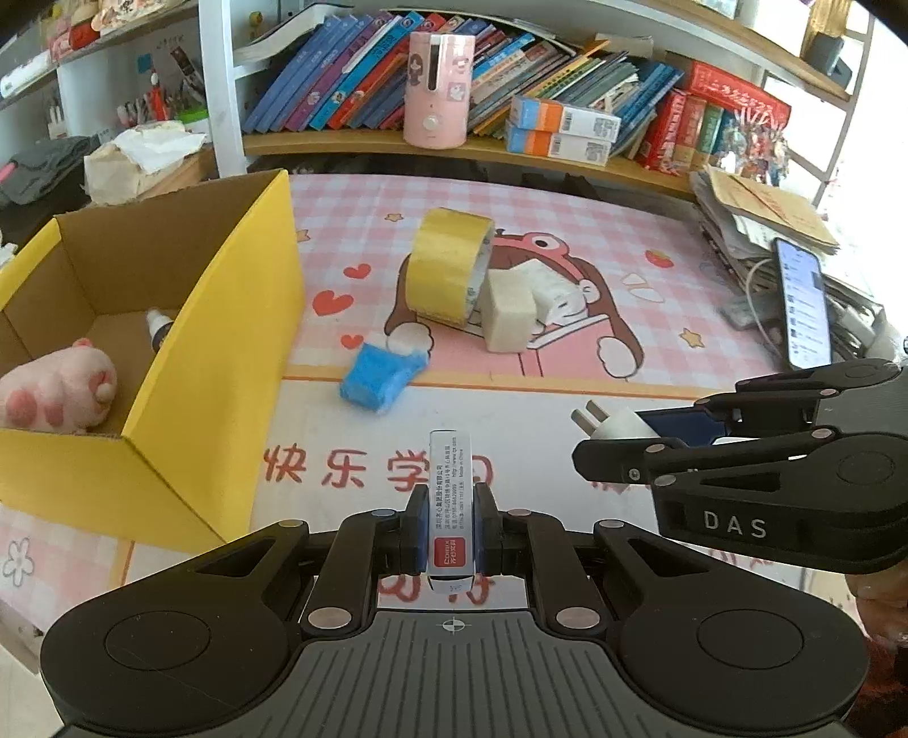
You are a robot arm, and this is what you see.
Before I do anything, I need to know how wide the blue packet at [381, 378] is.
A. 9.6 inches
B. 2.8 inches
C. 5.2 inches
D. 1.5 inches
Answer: D
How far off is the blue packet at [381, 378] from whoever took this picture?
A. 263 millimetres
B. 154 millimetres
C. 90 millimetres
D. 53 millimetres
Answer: A
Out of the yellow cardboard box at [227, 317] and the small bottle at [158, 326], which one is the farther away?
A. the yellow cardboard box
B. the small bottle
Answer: B
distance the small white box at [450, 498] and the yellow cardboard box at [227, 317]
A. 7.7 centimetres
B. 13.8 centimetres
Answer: B
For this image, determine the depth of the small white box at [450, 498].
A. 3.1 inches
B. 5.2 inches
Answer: B
